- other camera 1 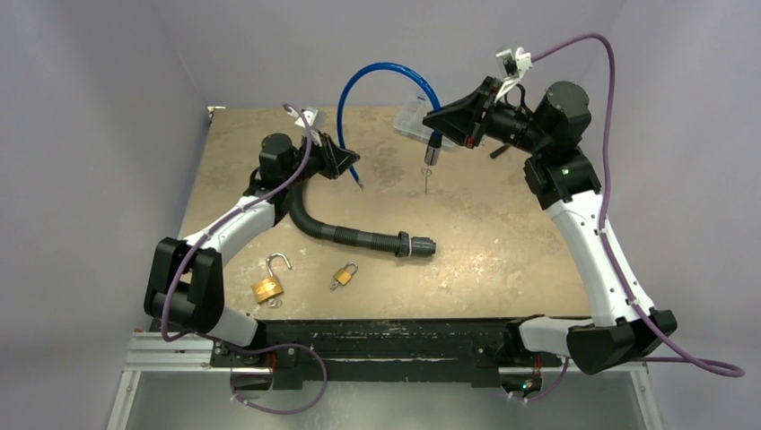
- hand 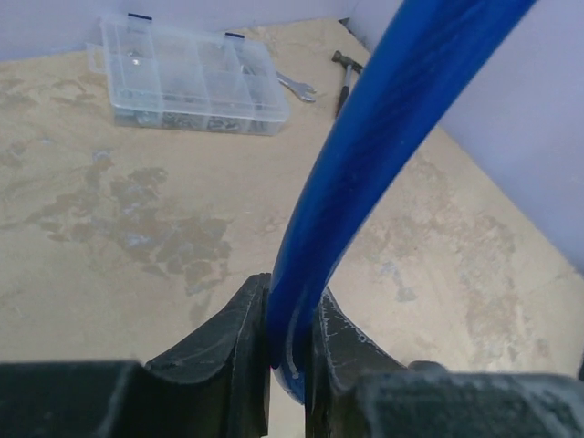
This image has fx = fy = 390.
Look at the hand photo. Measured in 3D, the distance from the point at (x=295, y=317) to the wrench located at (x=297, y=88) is 21.3 inches.
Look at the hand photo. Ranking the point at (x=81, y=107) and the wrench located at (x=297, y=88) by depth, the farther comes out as the wrench located at (x=297, y=88).
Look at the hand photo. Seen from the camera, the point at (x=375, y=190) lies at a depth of 2.7 inches.
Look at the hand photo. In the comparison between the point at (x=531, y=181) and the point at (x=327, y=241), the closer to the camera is the point at (x=327, y=241).
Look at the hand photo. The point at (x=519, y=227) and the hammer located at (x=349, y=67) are 15.7 inches apart.
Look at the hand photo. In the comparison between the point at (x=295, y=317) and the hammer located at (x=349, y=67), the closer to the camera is the point at (x=295, y=317).
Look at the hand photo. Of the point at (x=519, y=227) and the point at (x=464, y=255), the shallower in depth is the point at (x=464, y=255).
